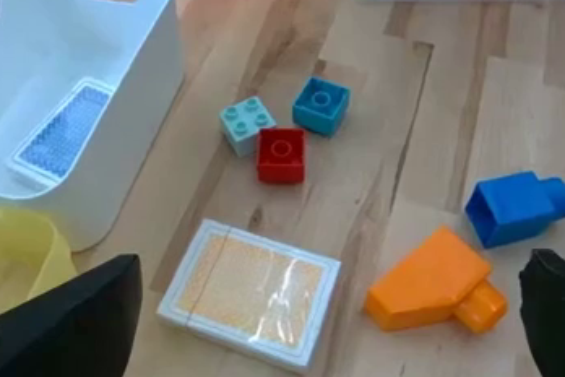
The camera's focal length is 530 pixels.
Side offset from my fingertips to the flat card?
Left: 3.0 centimetres.
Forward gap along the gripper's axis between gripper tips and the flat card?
16.6 centimetres.
